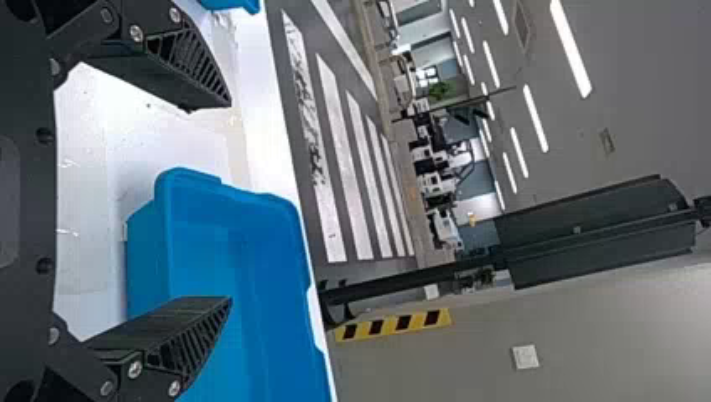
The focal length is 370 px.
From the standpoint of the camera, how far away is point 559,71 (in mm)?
4769

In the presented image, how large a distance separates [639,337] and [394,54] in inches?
264.31

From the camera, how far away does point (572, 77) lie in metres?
4.445

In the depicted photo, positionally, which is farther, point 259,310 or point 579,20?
point 579,20

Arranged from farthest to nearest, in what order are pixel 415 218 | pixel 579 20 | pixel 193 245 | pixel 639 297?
pixel 415 218 > pixel 579 20 > pixel 639 297 > pixel 193 245

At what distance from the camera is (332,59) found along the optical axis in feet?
15.171

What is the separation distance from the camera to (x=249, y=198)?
420 mm

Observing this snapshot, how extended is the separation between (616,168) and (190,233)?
4617 millimetres

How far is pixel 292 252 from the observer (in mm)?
488

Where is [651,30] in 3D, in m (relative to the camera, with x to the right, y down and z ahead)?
(2.270, -1.320, 2.826)

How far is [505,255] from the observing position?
154.5cm

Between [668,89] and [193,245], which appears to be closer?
[193,245]

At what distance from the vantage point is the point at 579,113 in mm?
4515

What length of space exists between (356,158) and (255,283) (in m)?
3.979

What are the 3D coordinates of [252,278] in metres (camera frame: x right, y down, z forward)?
(-0.144, 0.106, 0.482)

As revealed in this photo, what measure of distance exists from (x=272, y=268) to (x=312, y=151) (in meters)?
2.617

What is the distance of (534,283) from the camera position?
64.26 inches

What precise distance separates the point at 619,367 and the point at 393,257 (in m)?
3.089

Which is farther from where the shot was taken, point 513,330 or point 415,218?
point 415,218

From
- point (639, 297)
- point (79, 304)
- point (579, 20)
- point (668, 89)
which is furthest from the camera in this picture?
point (579, 20)

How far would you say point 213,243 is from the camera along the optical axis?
0.440 meters

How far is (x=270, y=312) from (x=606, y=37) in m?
4.231

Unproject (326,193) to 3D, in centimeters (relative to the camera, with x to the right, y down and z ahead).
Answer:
(-29.8, -5.0, 310.9)
